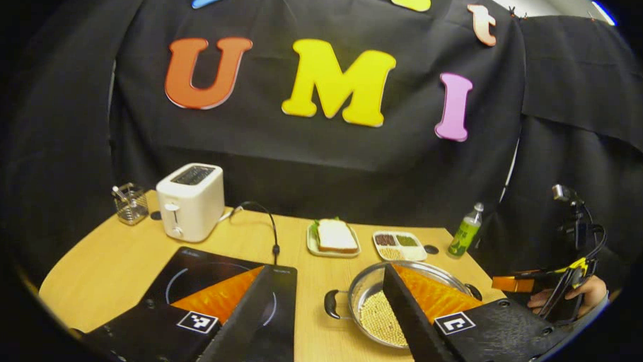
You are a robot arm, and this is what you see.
sensor-to-surface at 436,177 distance (inches): 29.7
the surface at 376,259 distance from viewpoint (inches): 21.5
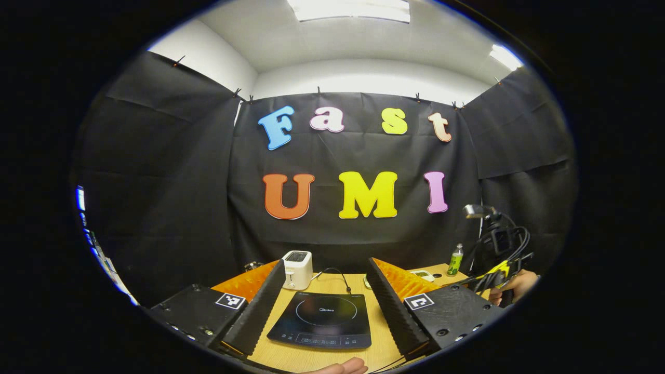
sensor-to-surface at 265,83 distance (inches): 51.7
the surface at 305,221 distance from viewpoint (inches): 33.8
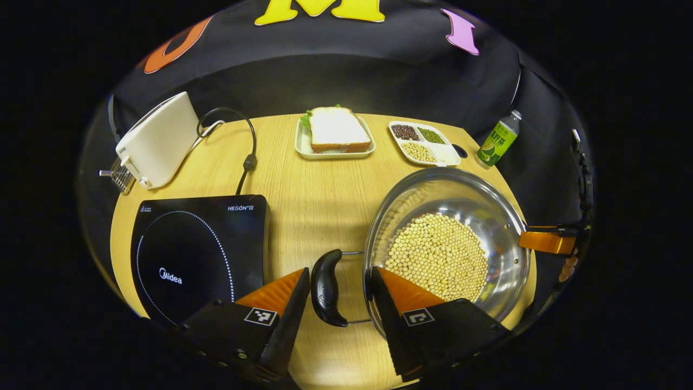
sensor-to-surface at 220,241 distance (inches): 5.5
the surface at 233,226 distance from viewpoint (inches): 6.0
